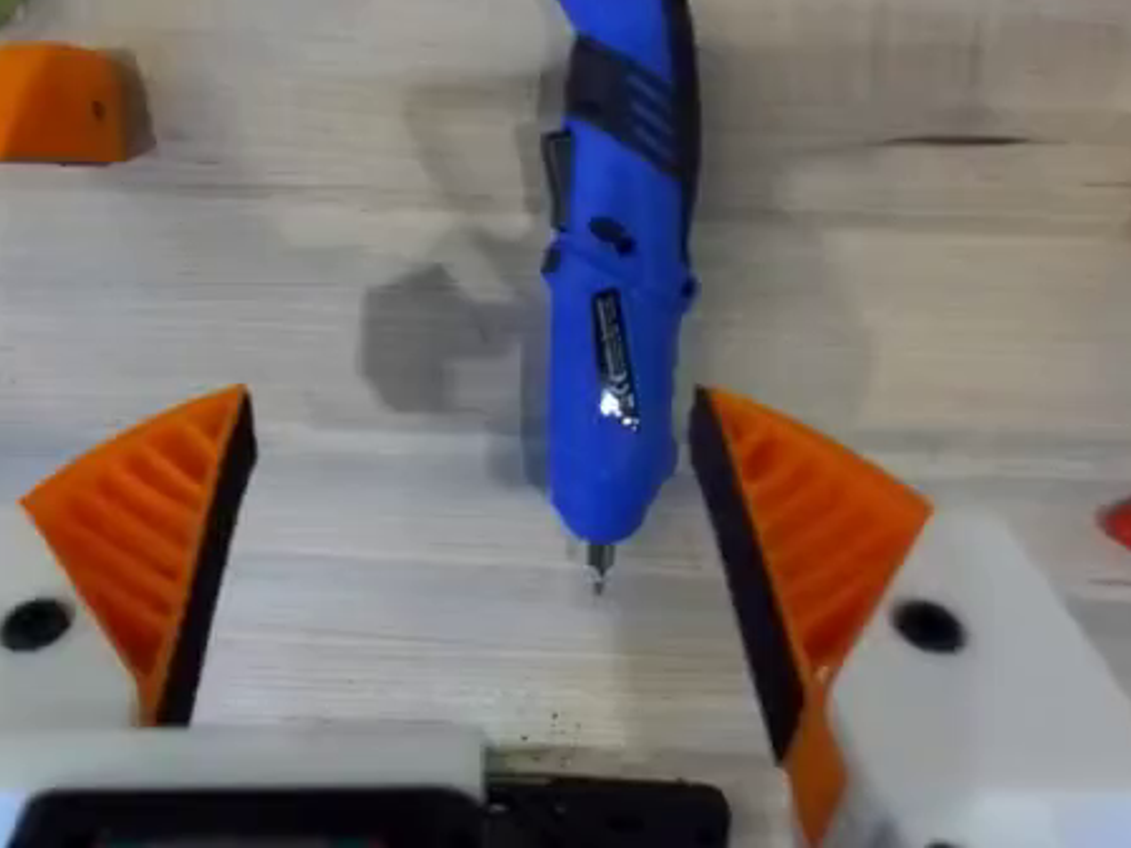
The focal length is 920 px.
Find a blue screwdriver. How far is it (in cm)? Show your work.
Pixel: (624, 142)
Edges: (546, 277), (692, 277)
Span in the image = 692 − 546 = 146 px
True span ≈ 5.1 cm
Depth = focal length × true span / span in the image = 920 × 5.1 / 146 = 32.1 cm
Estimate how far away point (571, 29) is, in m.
0.34
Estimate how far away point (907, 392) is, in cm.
36.3
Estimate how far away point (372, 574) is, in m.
0.39
